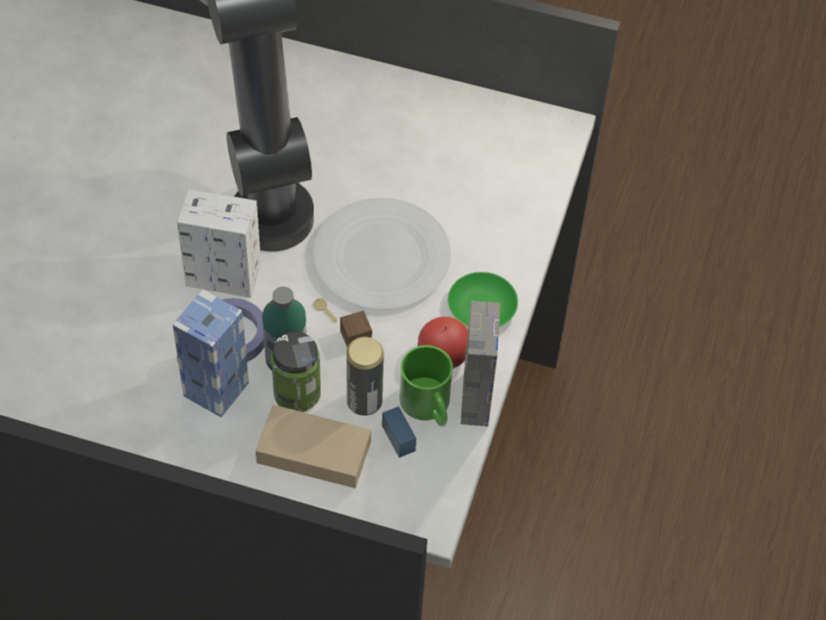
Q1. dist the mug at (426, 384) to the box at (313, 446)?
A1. Roughly 0.21 m.

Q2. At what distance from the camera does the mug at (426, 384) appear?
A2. Roughly 2.50 m.

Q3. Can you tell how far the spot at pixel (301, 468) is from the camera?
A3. Roughly 2.40 m.

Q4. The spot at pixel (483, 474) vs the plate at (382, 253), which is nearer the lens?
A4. The plate at (382, 253).

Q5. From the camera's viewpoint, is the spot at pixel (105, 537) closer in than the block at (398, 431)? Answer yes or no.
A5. Yes.

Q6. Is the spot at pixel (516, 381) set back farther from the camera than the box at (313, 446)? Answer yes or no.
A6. Yes.

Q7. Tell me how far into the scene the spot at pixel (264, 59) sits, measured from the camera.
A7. Roughly 2.38 m.

